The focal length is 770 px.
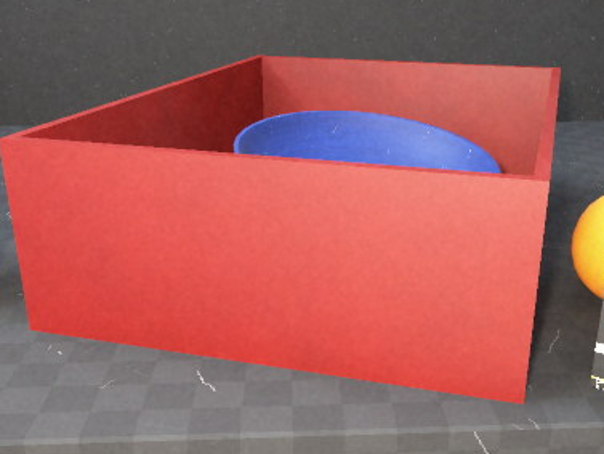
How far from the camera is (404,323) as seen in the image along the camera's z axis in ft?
1.30

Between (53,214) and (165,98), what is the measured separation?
189 millimetres

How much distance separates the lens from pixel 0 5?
1.01m

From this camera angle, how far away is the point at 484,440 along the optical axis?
1.227 feet

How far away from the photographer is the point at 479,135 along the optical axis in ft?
2.44

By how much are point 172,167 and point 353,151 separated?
0.24 meters

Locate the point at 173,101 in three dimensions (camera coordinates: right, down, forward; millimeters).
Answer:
(-101, -98, 620)

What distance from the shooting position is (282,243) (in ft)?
1.33

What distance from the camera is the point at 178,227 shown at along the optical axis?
42.3cm

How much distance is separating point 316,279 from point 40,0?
76.2cm

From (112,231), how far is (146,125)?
165 mm

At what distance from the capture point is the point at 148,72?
1043 millimetres

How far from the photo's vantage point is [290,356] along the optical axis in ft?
1.40

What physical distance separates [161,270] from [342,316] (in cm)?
10.7

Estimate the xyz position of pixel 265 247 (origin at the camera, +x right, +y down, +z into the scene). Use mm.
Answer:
(-20, 11, 410)

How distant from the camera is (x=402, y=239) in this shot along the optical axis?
38.3cm

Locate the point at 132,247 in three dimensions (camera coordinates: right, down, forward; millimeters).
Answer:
(-96, 12, 437)
